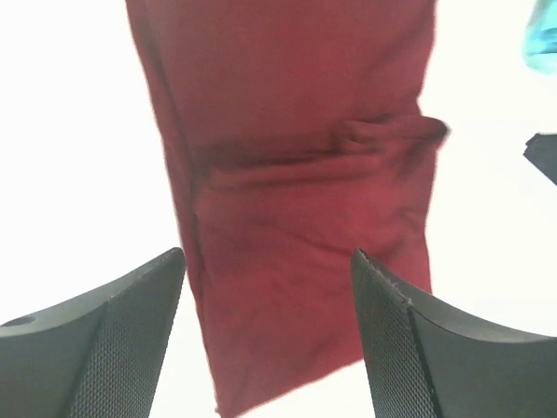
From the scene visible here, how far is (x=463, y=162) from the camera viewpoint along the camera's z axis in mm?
386

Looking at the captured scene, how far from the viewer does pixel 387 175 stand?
32.2 centimetres

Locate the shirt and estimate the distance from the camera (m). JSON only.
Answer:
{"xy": [298, 155], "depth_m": 0.273}

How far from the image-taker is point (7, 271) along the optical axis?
198 millimetres

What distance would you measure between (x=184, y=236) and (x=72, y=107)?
3.90 inches

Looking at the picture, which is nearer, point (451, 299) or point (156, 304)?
point (156, 304)

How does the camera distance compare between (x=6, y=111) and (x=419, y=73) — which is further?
(x=419, y=73)

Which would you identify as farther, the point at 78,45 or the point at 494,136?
the point at 494,136

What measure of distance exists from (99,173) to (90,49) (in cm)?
6.7

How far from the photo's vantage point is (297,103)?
0.862 ft

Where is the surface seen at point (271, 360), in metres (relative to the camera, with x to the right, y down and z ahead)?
(-0.006, 0.127, 0.305)

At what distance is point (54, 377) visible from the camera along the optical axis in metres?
0.066

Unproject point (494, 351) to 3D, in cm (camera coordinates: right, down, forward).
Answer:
(3.0, 2.0, 5.0)

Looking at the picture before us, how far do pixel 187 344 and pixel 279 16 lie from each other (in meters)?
0.236

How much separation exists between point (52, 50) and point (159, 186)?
0.089m

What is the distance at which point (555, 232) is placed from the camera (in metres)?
0.535

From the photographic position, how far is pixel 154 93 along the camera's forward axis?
0.715ft

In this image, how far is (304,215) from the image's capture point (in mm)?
289
